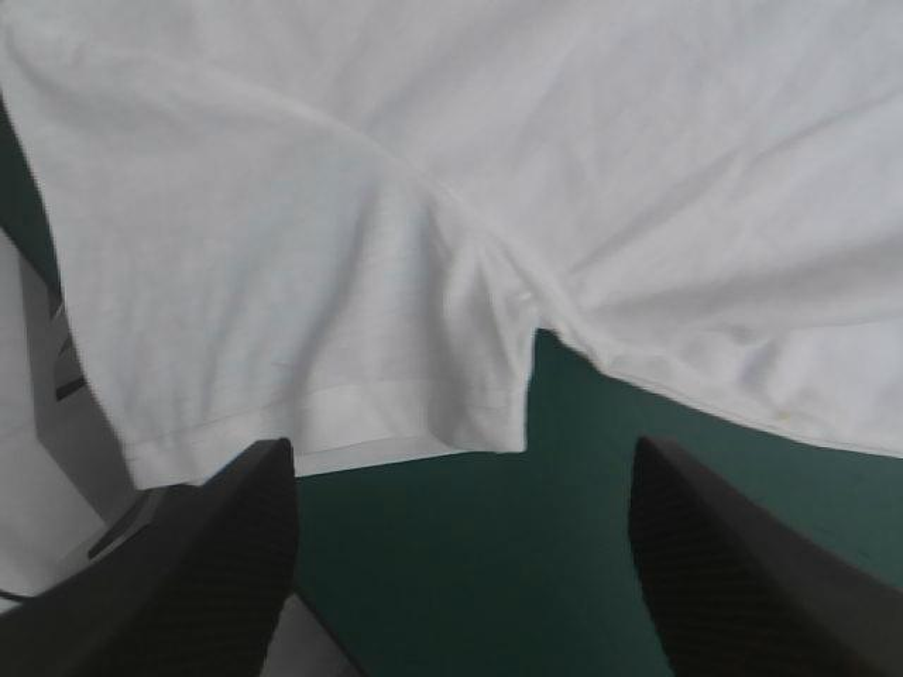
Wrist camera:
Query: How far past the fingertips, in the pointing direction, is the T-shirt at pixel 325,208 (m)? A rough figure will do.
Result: Approximately 0.17 m
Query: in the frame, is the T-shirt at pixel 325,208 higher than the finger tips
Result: Yes
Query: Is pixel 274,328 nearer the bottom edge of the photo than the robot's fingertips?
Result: No
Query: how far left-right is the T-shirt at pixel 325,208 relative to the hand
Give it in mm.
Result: 51 mm to the left
